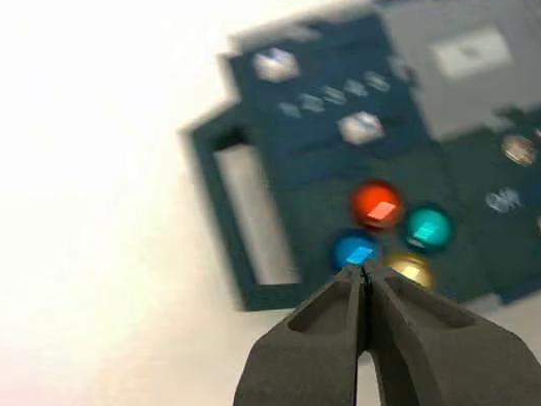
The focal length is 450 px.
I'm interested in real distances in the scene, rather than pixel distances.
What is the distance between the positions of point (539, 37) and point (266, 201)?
0.717 ft

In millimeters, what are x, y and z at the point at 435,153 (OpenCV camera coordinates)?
(104, -32, 270)

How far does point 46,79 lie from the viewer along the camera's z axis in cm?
39.8

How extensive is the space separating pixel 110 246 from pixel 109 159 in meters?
0.071

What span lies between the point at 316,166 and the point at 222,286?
13.2 centimetres

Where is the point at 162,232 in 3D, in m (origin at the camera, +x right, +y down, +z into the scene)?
(-0.083, 0.023, 0.364)

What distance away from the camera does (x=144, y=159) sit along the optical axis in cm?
37.8

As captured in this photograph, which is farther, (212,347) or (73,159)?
(73,159)

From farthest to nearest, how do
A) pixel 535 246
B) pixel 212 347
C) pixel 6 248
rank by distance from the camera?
pixel 6 248, pixel 212 347, pixel 535 246

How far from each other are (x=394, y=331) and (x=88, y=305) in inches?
12.38

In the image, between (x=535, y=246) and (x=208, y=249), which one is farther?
(x=208, y=249)

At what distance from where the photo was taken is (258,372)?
74 mm

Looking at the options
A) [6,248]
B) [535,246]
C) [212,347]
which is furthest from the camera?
[6,248]

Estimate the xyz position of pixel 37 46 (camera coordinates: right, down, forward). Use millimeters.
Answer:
(-194, -132, 405)

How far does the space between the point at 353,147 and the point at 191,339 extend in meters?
0.189

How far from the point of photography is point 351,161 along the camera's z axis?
0.274 metres

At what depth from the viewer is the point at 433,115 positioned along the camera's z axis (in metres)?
0.275

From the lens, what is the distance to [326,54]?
0.946 feet

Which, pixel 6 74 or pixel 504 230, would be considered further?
pixel 6 74

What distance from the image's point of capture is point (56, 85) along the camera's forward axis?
39.7 cm

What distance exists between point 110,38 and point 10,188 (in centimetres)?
14.7

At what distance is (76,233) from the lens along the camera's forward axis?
0.370m

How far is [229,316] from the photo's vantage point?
34.5 cm
